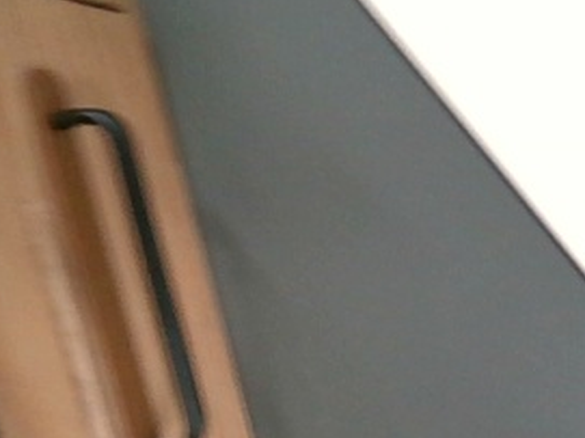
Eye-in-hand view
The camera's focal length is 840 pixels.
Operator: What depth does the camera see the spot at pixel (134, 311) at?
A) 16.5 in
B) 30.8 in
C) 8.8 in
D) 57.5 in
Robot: A) 16.5 in
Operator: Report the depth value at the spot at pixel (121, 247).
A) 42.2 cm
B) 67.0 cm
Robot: A) 42.2 cm
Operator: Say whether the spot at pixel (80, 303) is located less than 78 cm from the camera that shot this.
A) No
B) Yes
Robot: B) Yes
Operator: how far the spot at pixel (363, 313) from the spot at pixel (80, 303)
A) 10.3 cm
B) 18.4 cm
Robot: B) 18.4 cm
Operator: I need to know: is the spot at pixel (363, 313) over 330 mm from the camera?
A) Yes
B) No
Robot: A) Yes
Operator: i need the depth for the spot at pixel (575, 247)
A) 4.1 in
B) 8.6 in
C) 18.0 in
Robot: C) 18.0 in
